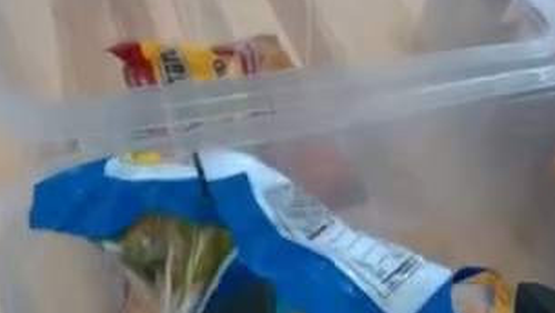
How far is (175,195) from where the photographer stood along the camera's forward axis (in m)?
0.14

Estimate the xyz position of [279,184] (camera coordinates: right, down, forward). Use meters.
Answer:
(0.001, 0.007, 0.150)

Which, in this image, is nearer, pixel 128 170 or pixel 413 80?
pixel 128 170

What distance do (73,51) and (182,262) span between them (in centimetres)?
35.7

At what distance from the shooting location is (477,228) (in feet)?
1.02

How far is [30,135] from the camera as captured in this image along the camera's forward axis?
185 millimetres

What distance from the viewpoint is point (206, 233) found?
0.14 m

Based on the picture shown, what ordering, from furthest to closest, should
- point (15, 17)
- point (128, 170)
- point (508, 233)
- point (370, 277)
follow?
point (15, 17)
point (508, 233)
point (128, 170)
point (370, 277)

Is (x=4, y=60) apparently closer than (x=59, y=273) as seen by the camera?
No

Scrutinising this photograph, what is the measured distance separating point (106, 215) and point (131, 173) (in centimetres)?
1.2

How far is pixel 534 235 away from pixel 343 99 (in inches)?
6.73

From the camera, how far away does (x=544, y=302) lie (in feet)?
0.29

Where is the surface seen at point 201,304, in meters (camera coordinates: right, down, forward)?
(-0.018, 0.035, 0.138)

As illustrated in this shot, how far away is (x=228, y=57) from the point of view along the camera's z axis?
0.35 meters

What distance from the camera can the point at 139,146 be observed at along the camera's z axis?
0.623ft

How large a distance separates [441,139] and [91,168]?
5.56 inches

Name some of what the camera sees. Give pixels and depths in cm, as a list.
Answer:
- blue-and-silver packet (335,295): 12.8 cm

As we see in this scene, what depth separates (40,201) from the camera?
6.10 inches
